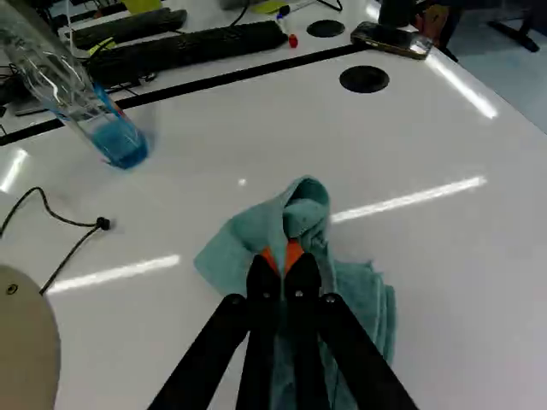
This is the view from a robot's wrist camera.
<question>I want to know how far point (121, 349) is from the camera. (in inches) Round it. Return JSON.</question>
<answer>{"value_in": 8}</answer>
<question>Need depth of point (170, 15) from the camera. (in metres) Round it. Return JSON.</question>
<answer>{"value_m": 0.57}</answer>
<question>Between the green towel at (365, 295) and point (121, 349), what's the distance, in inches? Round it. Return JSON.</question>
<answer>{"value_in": 10}</answer>
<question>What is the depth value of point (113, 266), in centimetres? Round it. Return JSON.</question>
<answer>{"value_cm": 24}</answer>
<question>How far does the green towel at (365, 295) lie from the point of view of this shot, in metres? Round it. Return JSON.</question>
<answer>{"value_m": 0.20}</answer>
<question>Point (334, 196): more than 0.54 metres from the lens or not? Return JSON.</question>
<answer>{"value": false}</answer>
